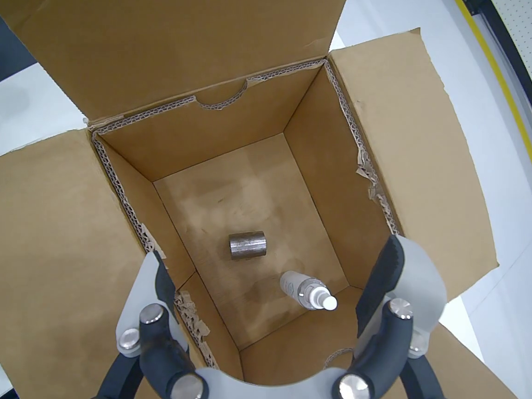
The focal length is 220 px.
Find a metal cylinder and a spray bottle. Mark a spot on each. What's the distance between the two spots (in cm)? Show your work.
Metal cylinder: pixel (248, 245), depth ≈ 31.7 cm
Spray bottle: pixel (306, 292), depth ≈ 26.0 cm
Gap across the image ≈ 9.0 cm
Depth gap = 31.7 - 26.0 = 5.7 cm
Distance = √(gap across the image² + depth gap²) = √(9.0² + 5.7²) = 10.7 cm
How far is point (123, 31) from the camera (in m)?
0.116
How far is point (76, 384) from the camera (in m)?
0.155
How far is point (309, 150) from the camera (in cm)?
32.4
